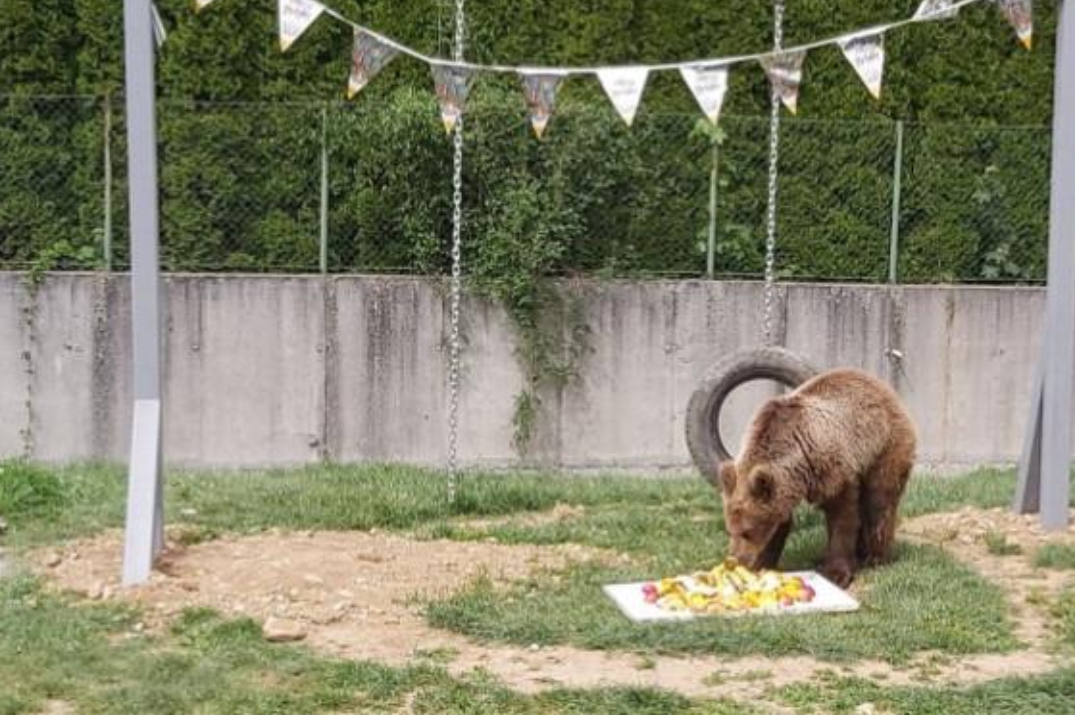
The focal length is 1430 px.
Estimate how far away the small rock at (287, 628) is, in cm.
673.0
